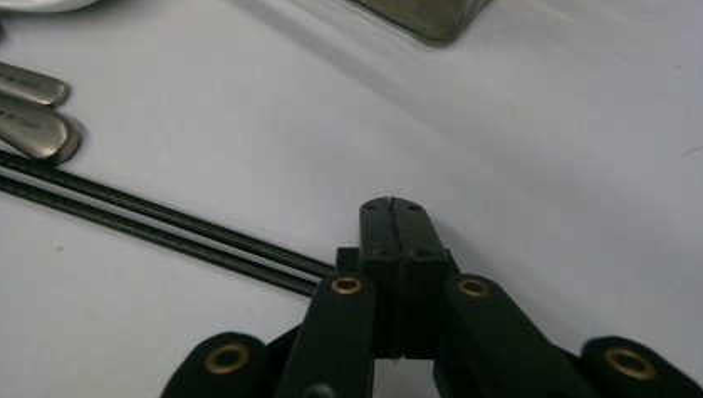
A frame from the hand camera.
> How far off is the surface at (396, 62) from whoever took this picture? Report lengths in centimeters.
Somewhere near 13.9 centimeters.
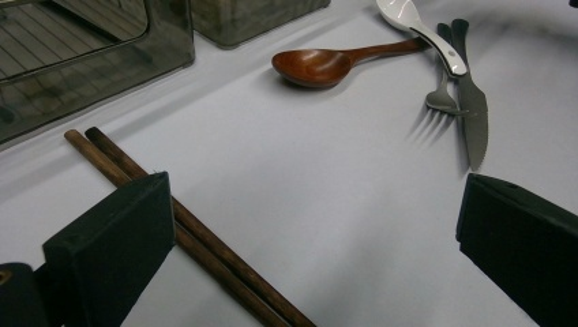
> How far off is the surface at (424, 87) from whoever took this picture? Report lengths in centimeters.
Somewhere near 23.4 centimeters.
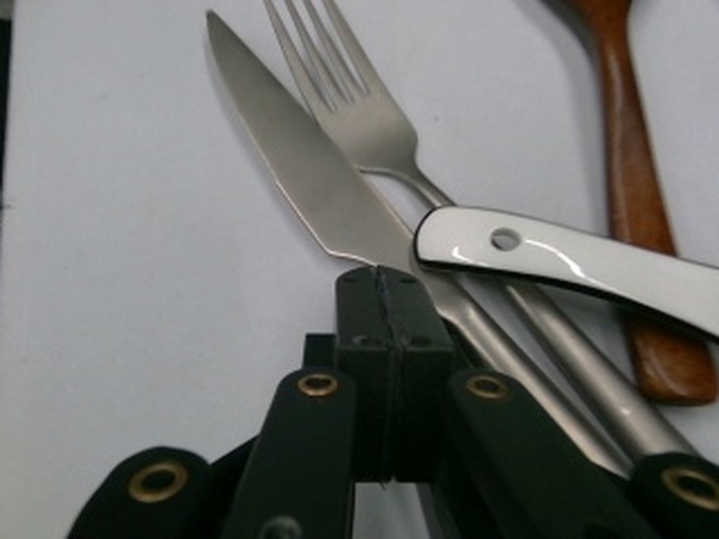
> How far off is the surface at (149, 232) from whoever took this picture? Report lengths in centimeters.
Somewhere near 13.1 centimeters.
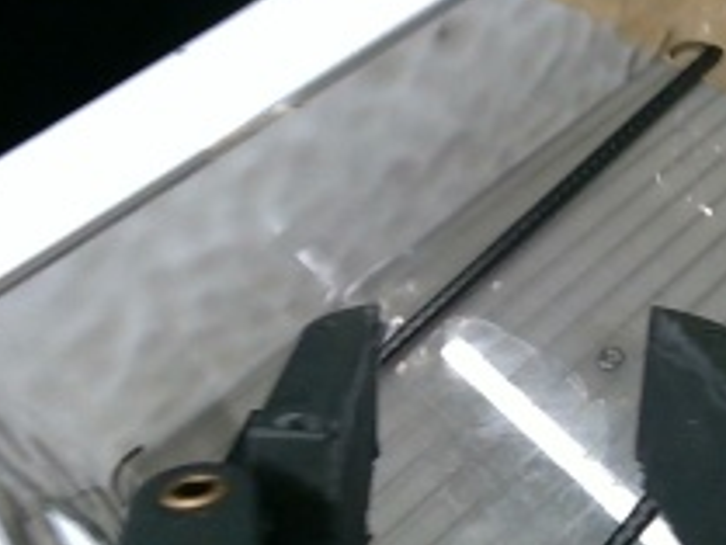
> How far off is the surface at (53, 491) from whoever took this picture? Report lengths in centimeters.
Somewhere near 16.8 centimeters.
